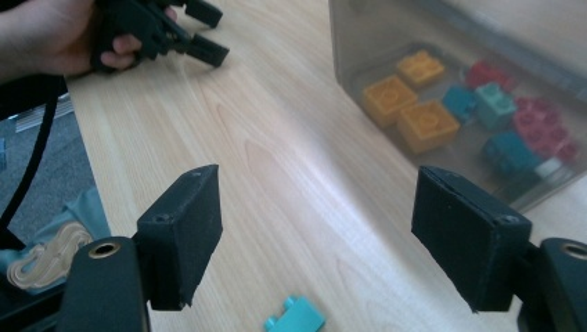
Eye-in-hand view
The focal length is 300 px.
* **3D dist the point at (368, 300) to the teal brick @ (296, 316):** 47 mm
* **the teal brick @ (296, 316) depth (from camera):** 170 mm
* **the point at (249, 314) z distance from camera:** 187 mm
